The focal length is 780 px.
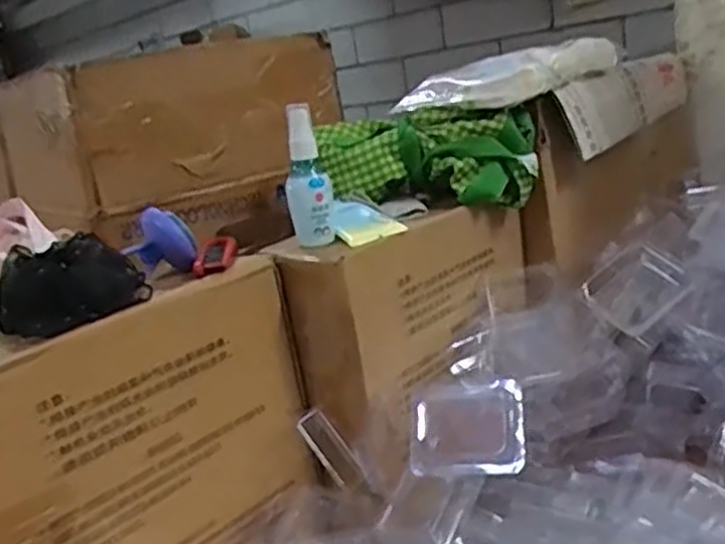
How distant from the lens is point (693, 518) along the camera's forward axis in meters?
0.60

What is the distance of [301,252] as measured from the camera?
2.295 feet

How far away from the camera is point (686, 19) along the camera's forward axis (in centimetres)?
99.7

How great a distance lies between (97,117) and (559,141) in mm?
468

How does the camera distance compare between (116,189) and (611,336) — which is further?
(116,189)

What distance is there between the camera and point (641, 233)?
0.78 m

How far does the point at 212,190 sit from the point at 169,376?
12.57 inches

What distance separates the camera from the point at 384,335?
2.180 feet

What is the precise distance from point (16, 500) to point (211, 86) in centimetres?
49.4

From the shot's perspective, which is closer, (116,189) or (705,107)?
(116,189)

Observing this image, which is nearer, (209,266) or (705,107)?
(209,266)

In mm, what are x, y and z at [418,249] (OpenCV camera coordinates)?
(50, -20, 700)

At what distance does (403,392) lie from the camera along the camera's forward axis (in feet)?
2.25

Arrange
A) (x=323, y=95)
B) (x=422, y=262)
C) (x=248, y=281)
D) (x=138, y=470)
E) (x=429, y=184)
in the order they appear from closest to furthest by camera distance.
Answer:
(x=138, y=470)
(x=248, y=281)
(x=422, y=262)
(x=429, y=184)
(x=323, y=95)

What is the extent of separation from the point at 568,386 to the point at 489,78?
302 millimetres

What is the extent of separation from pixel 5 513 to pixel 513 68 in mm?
573

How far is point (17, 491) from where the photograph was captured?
501 millimetres

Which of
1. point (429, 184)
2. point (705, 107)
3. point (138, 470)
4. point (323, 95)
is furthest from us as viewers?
point (705, 107)

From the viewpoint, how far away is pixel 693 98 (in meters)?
1.03

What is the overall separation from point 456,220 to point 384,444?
0.747 ft

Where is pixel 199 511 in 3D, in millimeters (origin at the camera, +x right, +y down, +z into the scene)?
(-128, 188, 609)

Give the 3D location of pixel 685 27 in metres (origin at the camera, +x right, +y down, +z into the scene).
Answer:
(0.417, -0.316, 1.002)

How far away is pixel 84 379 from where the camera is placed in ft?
1.72
